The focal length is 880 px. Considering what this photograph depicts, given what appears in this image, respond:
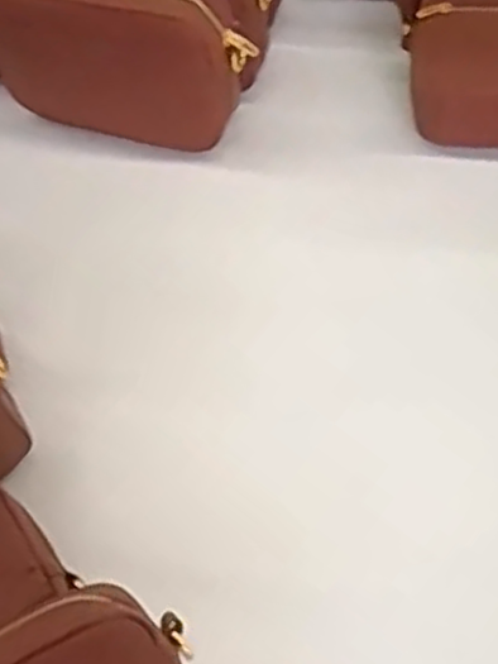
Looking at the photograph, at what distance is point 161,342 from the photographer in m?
0.634

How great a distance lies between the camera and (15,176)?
0.718m

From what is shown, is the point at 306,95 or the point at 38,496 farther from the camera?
the point at 306,95

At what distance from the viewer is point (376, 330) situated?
24.08 inches

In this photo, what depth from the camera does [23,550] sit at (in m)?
0.495

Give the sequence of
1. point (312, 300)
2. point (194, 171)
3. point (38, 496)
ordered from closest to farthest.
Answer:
point (38, 496) → point (312, 300) → point (194, 171)

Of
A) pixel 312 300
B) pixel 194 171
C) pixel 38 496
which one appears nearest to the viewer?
pixel 38 496

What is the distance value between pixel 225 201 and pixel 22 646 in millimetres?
375

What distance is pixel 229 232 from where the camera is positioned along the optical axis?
0.672 metres

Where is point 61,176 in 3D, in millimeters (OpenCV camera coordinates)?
(-150, -125, 714)

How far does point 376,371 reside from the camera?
59.8cm

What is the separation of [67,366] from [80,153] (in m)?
0.198

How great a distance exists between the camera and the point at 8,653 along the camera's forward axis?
41.4 cm

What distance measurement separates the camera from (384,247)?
641mm

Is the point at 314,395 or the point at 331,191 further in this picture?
the point at 331,191

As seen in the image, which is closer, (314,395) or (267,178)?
(314,395)

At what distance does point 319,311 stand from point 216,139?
0.542ft

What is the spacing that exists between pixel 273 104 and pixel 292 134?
3.4 cm

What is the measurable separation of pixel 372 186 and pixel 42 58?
272mm

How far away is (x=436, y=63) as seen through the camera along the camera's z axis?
65.4cm

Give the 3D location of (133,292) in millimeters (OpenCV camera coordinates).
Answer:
(-85, -29, 655)

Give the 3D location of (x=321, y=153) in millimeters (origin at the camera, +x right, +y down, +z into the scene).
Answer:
(58, -142, 694)

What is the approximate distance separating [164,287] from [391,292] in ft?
0.548
